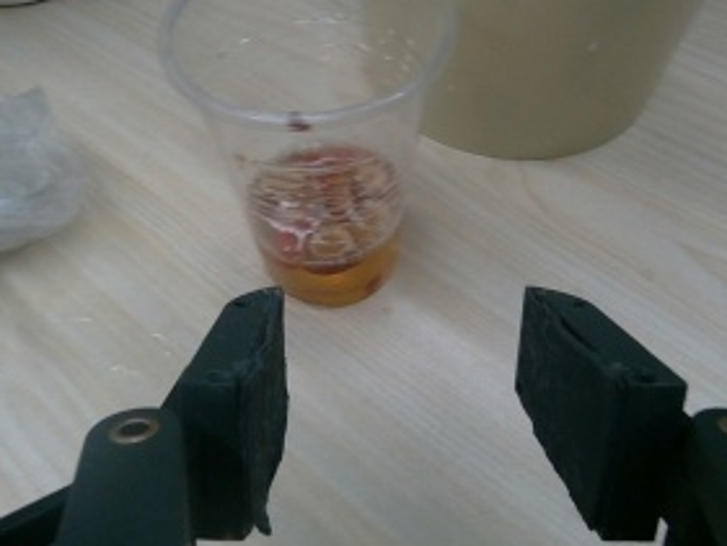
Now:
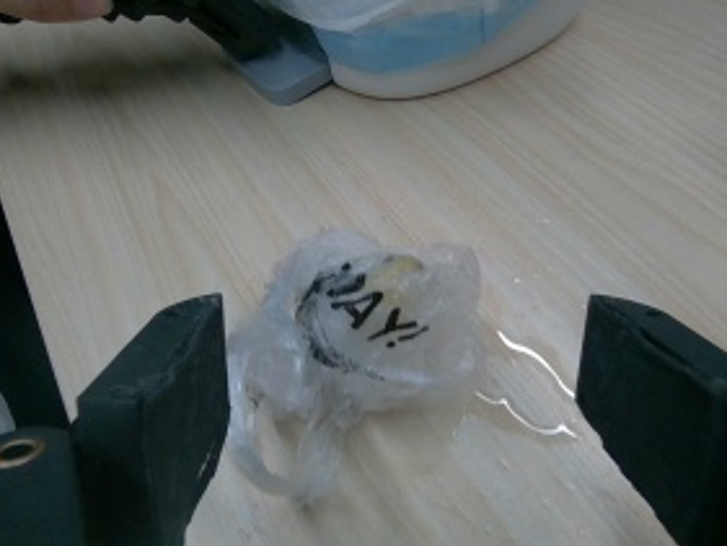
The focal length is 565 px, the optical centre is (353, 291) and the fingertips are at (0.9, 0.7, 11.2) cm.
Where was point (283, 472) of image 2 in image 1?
out of view
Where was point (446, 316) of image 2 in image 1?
[1, 138]
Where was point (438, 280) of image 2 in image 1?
out of view
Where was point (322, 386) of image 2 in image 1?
out of view
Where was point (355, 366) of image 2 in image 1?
out of view
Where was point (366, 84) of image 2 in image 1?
out of view
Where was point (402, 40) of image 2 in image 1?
out of view
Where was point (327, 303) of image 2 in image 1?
out of view
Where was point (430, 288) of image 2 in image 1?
out of view
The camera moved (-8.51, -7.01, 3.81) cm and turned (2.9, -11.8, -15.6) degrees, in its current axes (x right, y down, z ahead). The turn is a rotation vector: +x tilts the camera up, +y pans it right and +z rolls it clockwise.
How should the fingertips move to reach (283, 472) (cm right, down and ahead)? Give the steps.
Same point in image 1: out of view, so can't triangulate
Estimated depth ≈ 18.4 cm
Right of the camera = (x − centre x) × depth / focal length = (283 − 353) × 18.4 / 565 = -2.3 cm
Down from the camera = (y − centre y) × depth / focal length = (472 − 291) × 18.4 / 565 = 5.9 cm
Offset = (right, down, depth) − fingertips = (-2.3, 5.9, 18.4) − (0.9, 0.7, 11.2) = (-3.2, 5.2, 7.2) cm
If I closed now, would that point be between the fingertips? no
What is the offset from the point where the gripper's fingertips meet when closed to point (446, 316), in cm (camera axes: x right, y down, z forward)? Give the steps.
Same point in image 1: (1, 138)
Lens distortion: small
Corrected for the turn = (1, 138) rotated by (-2.9, 11.8, 15.6) degrees = (192, 115)
Shift in x = 192 − 446 = -254 px
Pixels from centre = 192 − 353 = -161 px
Depth = (focal length × move right − pixels from centre × move ahead) / shift = (565 × (-8.51) − (-161) × 3.81) / (-254) = (-4808.15 − (-613.41)) / (-254) = -4194.74 / (-254) = 16.5 cm
Right of the camera = (x − centre x) × depth / focal length = (446 − 353) × 16.5 / 565 = 2.7 cm
Down from the camera = (y − centre y) × depth / focal length = (316 − 291) × 16.5 / 565 = 0.7 cm
Offset = (right, down, depth) − fingertips = (2.7, 0.7, 16.5) − (0.9, 0.7, 11.2) = (1.8, 0.0, 5.3) cm
If I closed now, would that point be between the fingertips? no
